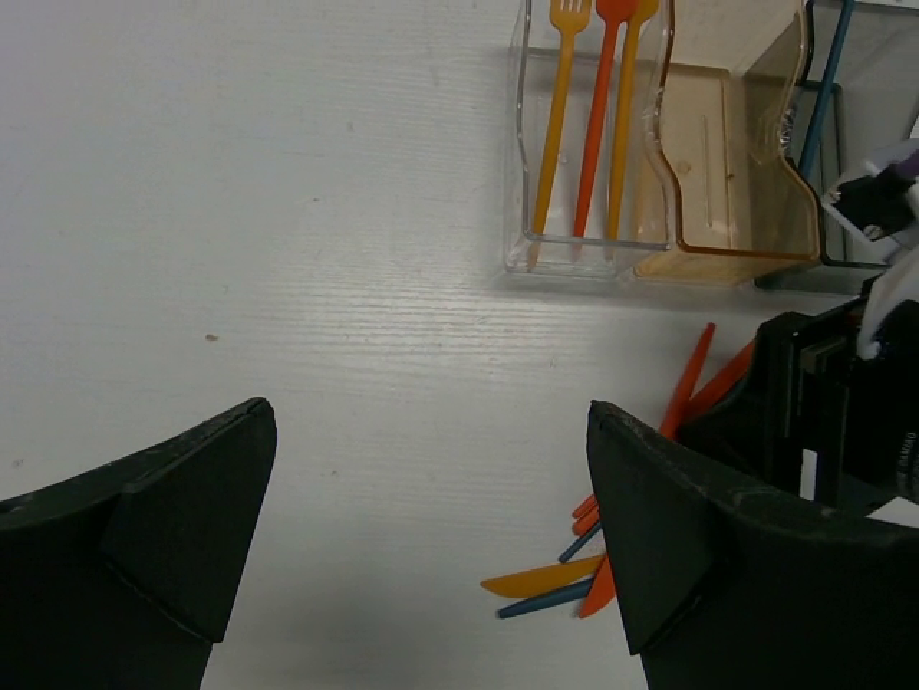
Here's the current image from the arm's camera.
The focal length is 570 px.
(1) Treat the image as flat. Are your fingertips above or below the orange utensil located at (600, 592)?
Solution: above
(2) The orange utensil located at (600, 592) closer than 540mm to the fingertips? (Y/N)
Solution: Y
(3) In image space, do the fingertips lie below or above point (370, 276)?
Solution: below
